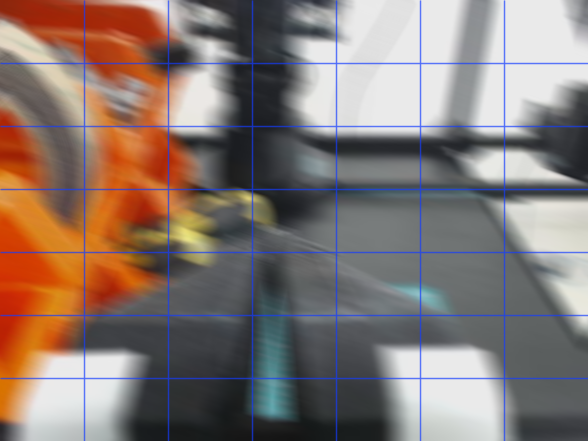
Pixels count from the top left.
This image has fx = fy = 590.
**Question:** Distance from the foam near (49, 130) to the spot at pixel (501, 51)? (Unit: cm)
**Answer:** 189.1 centimetres.

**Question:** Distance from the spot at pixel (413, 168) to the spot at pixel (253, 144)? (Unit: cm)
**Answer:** 28.2 centimetres.

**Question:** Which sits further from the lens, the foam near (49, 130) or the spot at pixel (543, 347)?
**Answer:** The spot at pixel (543, 347).

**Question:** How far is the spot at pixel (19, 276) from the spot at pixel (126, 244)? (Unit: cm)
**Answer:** 18.1 centimetres.

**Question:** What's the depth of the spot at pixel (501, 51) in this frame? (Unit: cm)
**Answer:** 186.6 centimetres.

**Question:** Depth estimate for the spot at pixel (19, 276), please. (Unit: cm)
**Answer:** 21.3 centimetres.

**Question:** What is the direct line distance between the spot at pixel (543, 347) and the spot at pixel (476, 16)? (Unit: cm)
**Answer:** 52.6 centimetres.

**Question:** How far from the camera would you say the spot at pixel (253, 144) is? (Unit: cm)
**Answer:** 76.7 centimetres.

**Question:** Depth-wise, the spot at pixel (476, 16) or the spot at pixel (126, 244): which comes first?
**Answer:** The spot at pixel (126, 244).

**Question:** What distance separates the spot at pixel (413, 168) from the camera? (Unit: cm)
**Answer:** 90.9 centimetres.

